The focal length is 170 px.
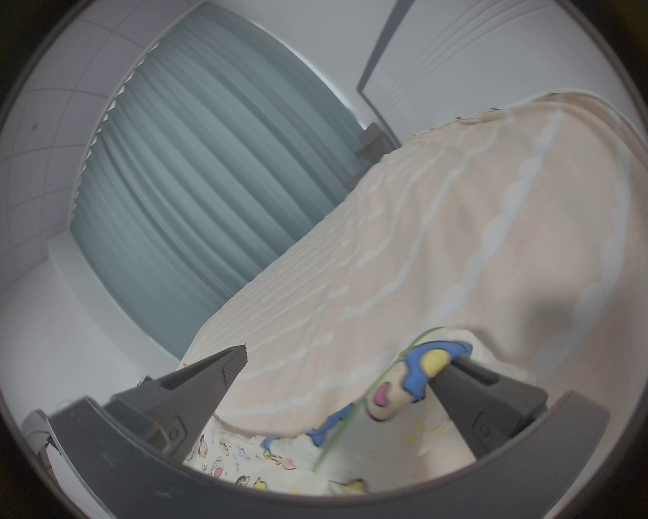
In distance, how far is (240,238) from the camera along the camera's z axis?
1304 mm

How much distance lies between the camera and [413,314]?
14.8 centimetres

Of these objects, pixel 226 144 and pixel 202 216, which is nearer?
pixel 226 144

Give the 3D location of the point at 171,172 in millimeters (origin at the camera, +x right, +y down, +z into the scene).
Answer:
(-1227, -698, 1033)

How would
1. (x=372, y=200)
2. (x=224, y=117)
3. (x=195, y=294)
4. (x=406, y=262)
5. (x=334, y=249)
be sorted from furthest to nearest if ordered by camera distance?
(x=195, y=294) > (x=224, y=117) > (x=334, y=249) > (x=372, y=200) > (x=406, y=262)

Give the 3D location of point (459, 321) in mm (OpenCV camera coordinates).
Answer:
(94, 43, 98)

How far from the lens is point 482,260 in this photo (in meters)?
0.10

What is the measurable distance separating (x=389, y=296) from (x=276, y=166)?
49.36 inches

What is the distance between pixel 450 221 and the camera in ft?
0.44

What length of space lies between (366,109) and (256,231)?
1.12 m

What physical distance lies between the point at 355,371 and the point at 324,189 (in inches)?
49.48

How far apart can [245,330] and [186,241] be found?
48.96 inches

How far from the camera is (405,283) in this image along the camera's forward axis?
0.590 ft

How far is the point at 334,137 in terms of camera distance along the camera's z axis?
3.643ft

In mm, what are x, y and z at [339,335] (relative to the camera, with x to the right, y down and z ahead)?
(20, 96, 212)

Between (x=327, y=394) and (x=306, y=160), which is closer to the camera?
(x=327, y=394)

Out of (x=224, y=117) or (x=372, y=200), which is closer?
(x=372, y=200)

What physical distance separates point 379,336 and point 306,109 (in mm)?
1426

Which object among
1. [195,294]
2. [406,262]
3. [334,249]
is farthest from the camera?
[195,294]

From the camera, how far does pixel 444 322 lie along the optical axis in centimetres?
11.1

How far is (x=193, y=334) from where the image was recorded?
1659mm

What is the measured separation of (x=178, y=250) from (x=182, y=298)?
549mm

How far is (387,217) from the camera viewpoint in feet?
0.88
